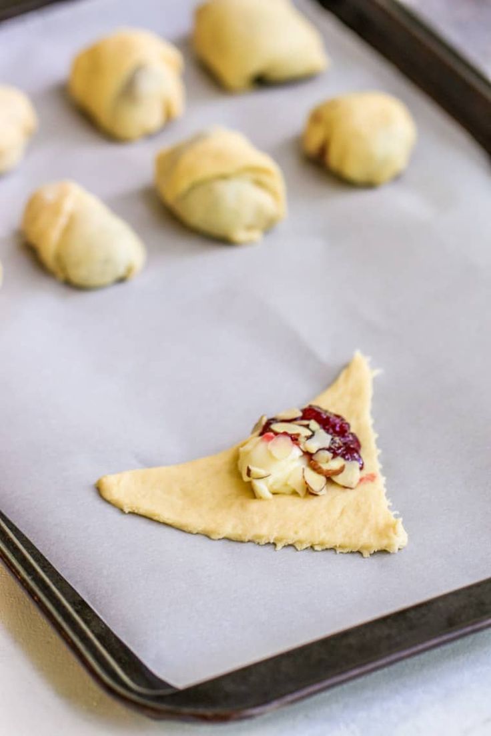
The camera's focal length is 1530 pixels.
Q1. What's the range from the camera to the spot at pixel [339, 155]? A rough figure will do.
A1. Roughly 85 cm

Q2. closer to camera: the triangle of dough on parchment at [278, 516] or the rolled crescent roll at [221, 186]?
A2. The triangle of dough on parchment

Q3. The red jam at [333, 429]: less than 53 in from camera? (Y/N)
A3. Y

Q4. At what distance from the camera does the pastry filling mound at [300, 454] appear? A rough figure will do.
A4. Roughly 67 cm

